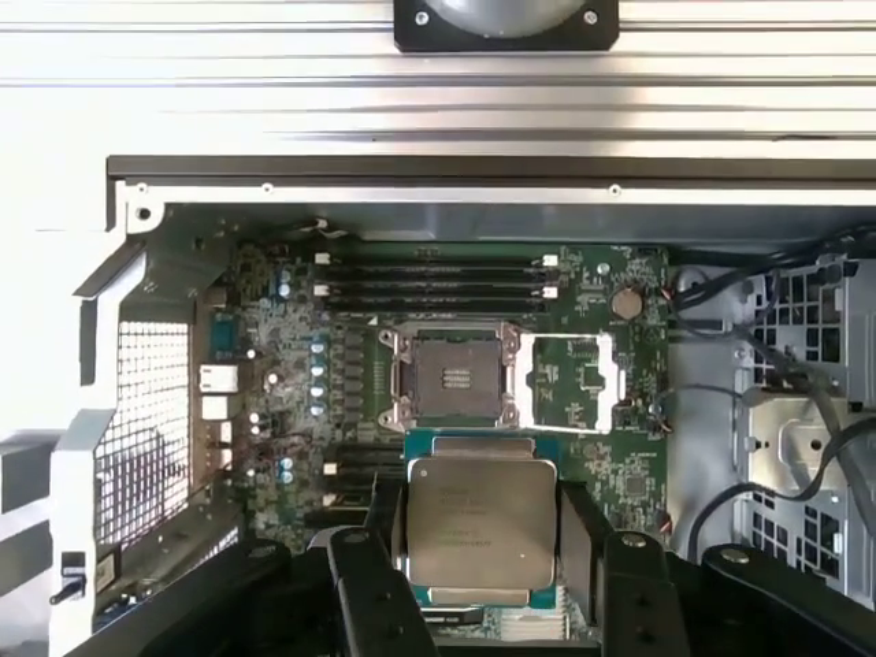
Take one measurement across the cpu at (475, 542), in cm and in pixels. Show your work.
True span: about 4.9 cm
Endpoints: (473, 604), (480, 435)
Apparent span = sqrt((480 - 473)^2 + (604 - 435)^2) = 169 px
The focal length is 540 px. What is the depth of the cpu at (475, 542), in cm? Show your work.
Distance from the camera = focal length * true span / apparent span = 540 * 4.9 / 169 = 15.7 cm
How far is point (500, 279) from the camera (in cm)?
36.2
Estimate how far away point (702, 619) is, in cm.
10.3
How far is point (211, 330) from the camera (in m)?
0.349
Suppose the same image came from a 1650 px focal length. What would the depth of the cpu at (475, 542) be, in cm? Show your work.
Distance from the camera = focal length * true span / apparent span = 1650 * 4.9 / 169 = 47.8 cm
